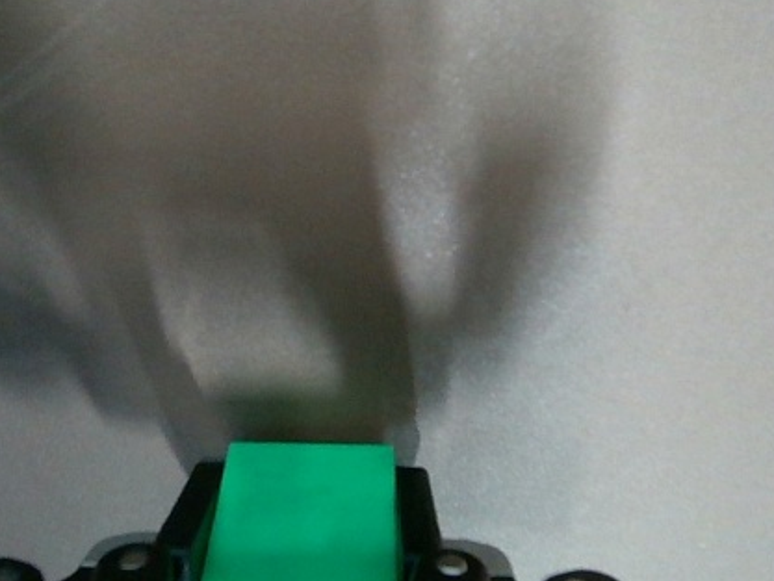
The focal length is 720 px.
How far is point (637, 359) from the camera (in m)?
0.15
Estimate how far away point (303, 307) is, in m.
0.14
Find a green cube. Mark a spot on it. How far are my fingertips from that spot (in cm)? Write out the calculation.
Where the fingertips would meet: at (309, 537), depth: about 16.4 cm
Green cube: at (303, 565), depth: about 12.6 cm
Forward = object depth - fingertip depth = 12.6 - 16.4 = -3.8 cm
Right of the fingertips: about 0.1 cm
Down from the fingertips: about -1.0 cm
Straight-line distance = sqrt(forward^2 + right^2 + down^2) = sqrt((-3.8)^2 + 0.1^2 + (-1.0)^2) = 3.9 cm
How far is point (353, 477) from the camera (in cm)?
14.3
